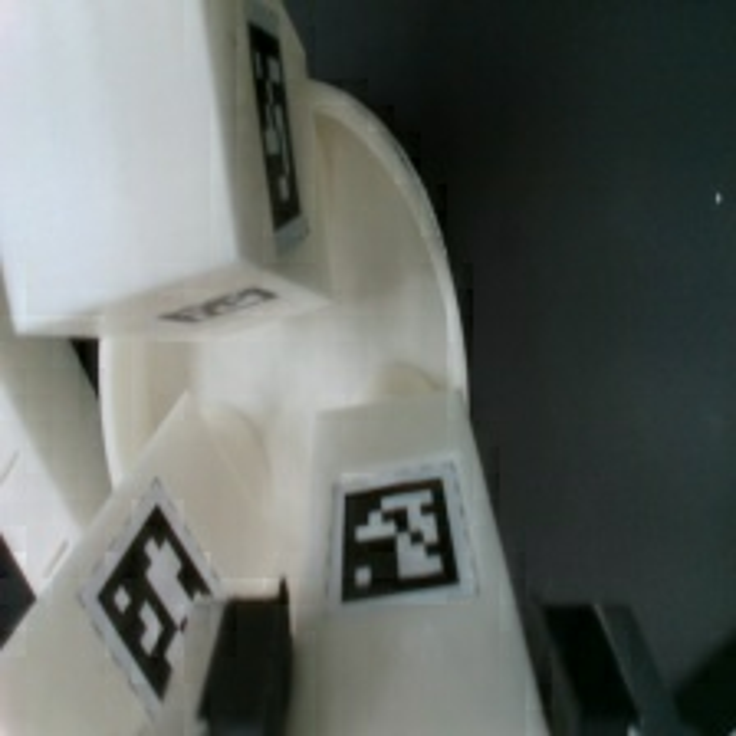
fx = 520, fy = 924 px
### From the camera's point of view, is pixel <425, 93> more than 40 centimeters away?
No

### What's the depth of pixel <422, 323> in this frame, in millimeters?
Roughly 153 millimeters

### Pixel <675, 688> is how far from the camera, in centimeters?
Roughly 17.6 centimeters

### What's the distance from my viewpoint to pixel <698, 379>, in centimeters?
Roughly 16.1 centimeters

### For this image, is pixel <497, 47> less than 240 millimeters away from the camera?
Yes

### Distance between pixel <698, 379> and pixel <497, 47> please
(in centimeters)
Roughly 8.4 centimeters

